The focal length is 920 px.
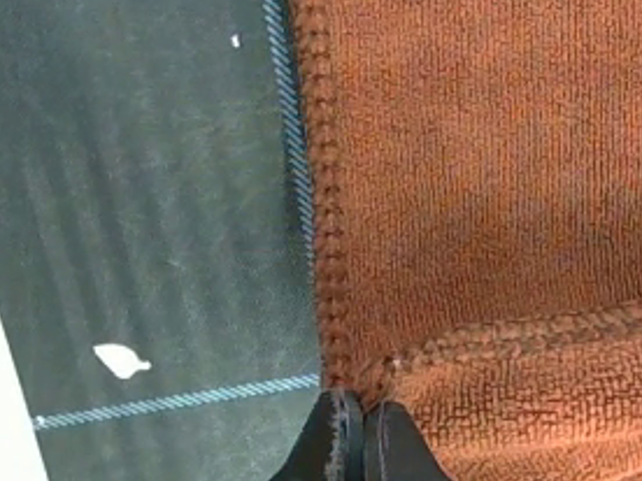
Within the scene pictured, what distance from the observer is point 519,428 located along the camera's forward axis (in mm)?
175

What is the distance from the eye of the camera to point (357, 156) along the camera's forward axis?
0.616 ft

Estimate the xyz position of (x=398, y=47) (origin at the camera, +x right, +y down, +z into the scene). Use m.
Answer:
(0.016, -0.038, 0.182)

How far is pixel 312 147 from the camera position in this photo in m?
0.187

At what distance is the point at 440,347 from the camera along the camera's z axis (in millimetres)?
180

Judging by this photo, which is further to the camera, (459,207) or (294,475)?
(459,207)

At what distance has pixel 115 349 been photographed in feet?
0.664

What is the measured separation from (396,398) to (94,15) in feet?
0.311

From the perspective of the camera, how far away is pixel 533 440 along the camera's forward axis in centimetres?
17.7

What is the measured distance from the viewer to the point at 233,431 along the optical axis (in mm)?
208

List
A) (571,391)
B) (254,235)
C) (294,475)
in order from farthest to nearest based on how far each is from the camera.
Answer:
1. (254,235)
2. (571,391)
3. (294,475)

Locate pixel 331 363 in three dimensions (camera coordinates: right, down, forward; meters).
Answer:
(0.002, 0.026, 0.195)

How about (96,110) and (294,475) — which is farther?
(96,110)

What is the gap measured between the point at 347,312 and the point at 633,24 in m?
0.082

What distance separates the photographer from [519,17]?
0.593 feet

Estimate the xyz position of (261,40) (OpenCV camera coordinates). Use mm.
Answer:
(-11, -39, 185)

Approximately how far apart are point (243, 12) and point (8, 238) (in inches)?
2.68

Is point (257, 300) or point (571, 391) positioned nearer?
point (571, 391)

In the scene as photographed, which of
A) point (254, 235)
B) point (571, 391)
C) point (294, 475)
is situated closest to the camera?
point (294, 475)

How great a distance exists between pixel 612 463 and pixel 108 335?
0.113m

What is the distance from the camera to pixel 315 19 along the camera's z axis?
0.181 m

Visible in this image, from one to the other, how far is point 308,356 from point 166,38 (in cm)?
7.3

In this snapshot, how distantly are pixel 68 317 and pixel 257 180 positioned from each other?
51mm
